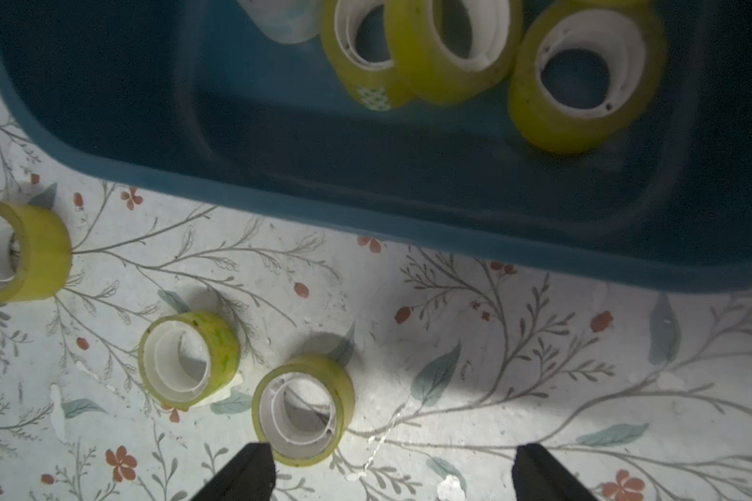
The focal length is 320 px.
Straight-line range from the fingertips to the dark teal plastic storage box located at <152, 90>: 172 mm.
Straight-line range from the fingertips to the tape roll located at <617, 32>: 155 mm.
